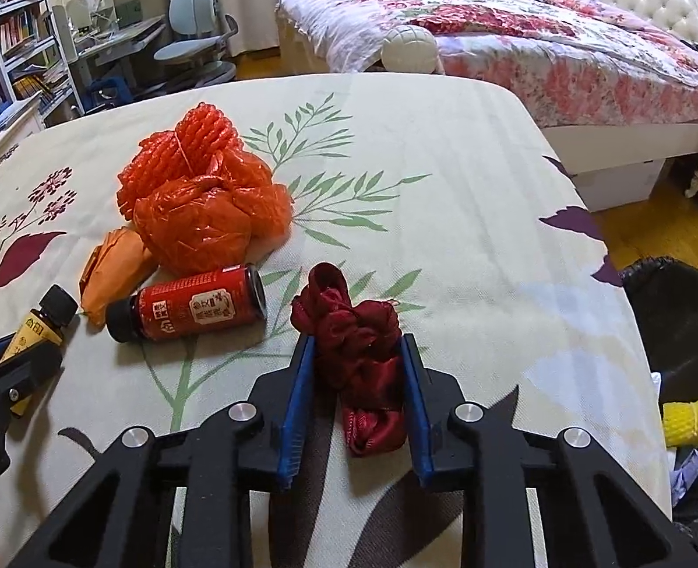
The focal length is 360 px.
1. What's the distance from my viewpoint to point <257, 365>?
13.4 cm
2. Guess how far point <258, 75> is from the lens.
206.7 cm
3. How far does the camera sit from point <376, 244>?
17.1 cm
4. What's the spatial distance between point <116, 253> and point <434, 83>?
30.6 cm
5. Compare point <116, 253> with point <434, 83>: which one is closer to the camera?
Point <116, 253>
